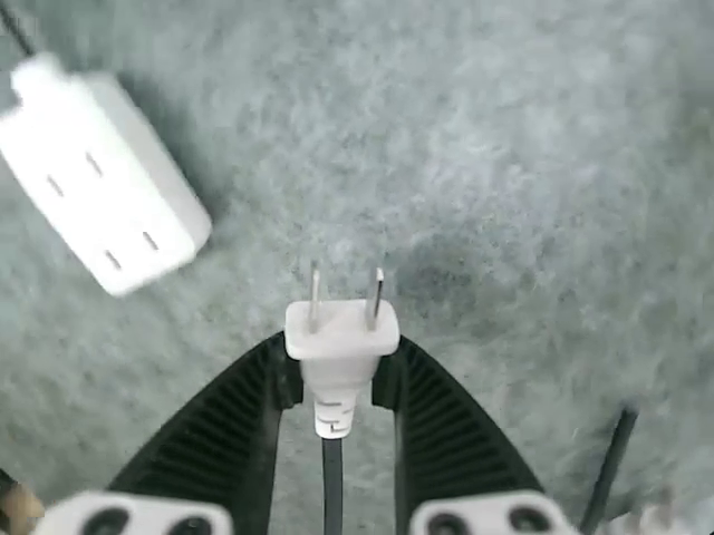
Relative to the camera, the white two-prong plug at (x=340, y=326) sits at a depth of 12.0 cm.
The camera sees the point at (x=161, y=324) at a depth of 16.1 cm.
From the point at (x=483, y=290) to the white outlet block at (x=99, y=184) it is 11.0 cm.
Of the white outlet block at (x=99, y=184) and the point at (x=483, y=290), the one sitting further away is the point at (x=483, y=290).
